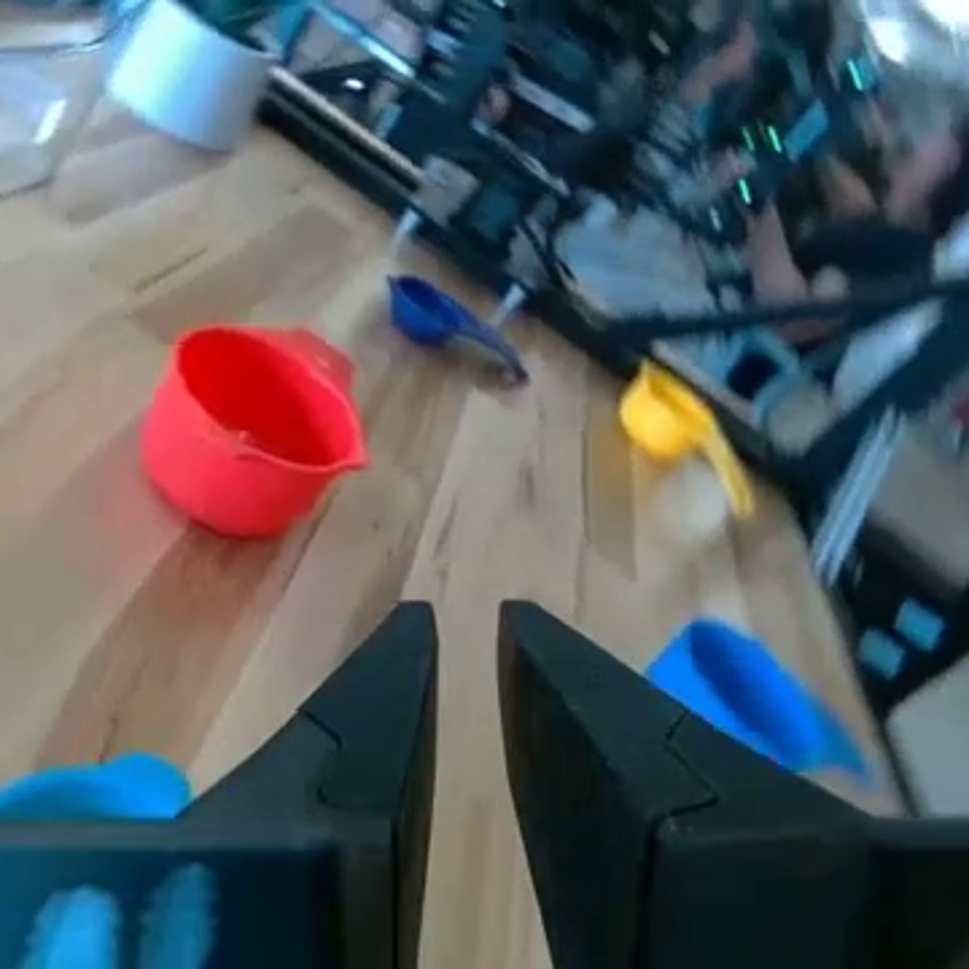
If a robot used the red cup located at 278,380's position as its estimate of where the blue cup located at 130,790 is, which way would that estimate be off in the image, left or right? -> right
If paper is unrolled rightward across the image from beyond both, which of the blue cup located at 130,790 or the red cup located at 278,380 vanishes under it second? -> the red cup
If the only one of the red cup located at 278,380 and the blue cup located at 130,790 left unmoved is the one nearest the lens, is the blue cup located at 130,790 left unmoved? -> yes
